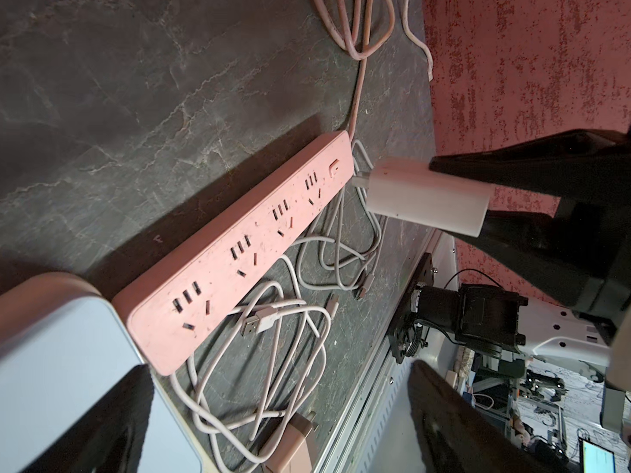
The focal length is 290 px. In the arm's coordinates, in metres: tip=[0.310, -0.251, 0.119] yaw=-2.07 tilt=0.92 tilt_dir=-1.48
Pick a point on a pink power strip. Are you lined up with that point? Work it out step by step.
Pink power strip: pixel (174, 305)
Going straight down, the gripper lands at: (166, 317)
Gap right in the image ≈ 0.005 m
Gap up in the image ≈ 0.005 m
Image right, in the arm's axes = (cos(yaw), sin(yaw)) = (cos(-2.07), sin(-2.07)) = (-0.479, -0.878)
Image up, in the arm's axes = (-sin(yaw), cos(yaw)) = (0.878, -0.479)
Move = gap right · image right + gap up · image up = 0.005 · (-0.479, -0.878) + 0.005 · (0.878, -0.479) = (0.002, -0.007) m
New position = tip + move = (0.310, -0.251) + (0.002, -0.007) = (0.312, -0.258) m
Length of the move = √(0.002² + (-0.007)²) = 0.007 m
Lined up (within 0.02 m)? 0.007 < 0.02, so yes
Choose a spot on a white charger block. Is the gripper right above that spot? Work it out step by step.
White charger block: pixel (425, 197)
Going straight down, the gripper lands at: (166, 317)
Gap right in the image ≈ 0.097 m
Gap up in the image ≈ 0.058 m
Image right, in the arm's axes = (cos(yaw), sin(yaw)) = (cos(-2.07), sin(-2.07)) = (-0.479, -0.878)
Image up, in the arm's axes = (-sin(yaw), cos(yaw)) = (0.878, -0.479)
Move = gap right · image right + gap up · image up = 0.097 · (-0.479, -0.878) + 0.058 · (0.878, -0.479) = (0.004, -0.113) m
New position = tip + move = (0.310, -0.251) + (0.004, -0.113) = (0.314, -0.364) m
Length of the move = √(0.004² + (-0.113)²) = 0.113 m
Lined up (within 0.02 m)? 0.113 ≥ 0.02, so no
